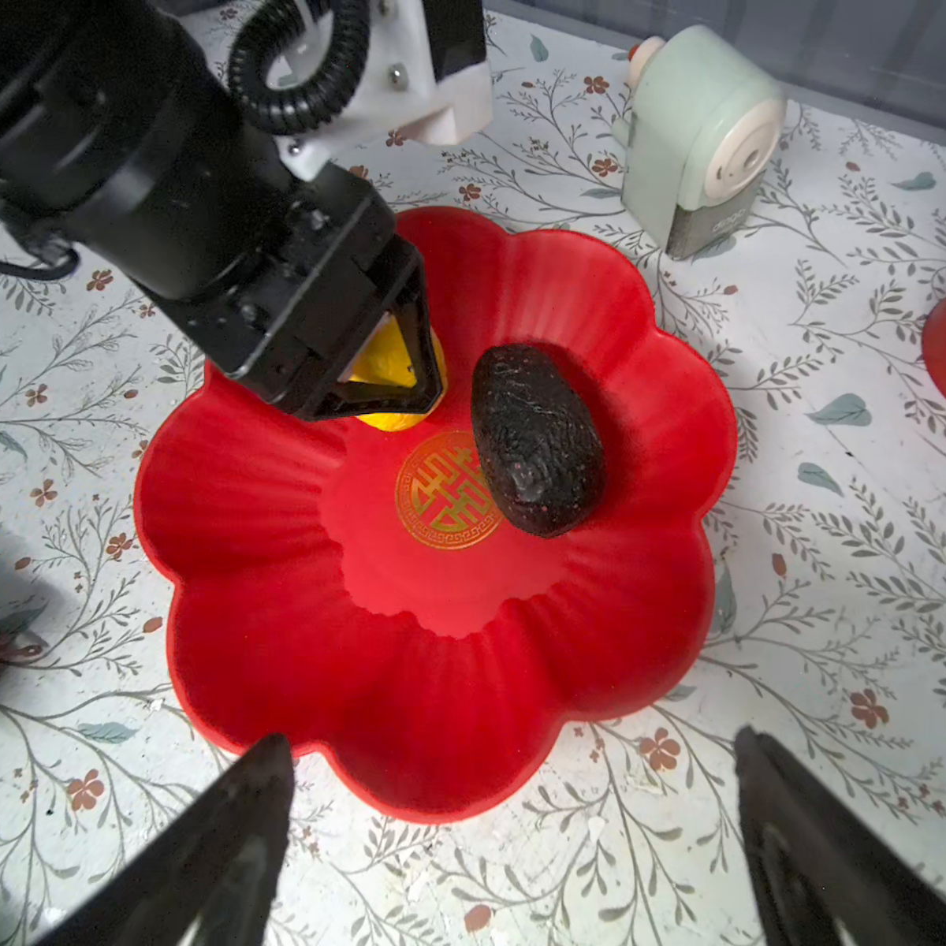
If the camera rolled a full turn around its lens axis, which side of the image would the pale green sharpener be on, right or left? -> right
After a horizontal flip of the image, would the pale green sharpener sit on the left side of the dark bumpy oval fruit @ column 532, row 422? -> yes
A scan reads the image's pixels row by row starting from the bottom. Which does it reach first, the pale green sharpener or the dark bumpy oval fruit @ column 532, row 422? -> the dark bumpy oval fruit
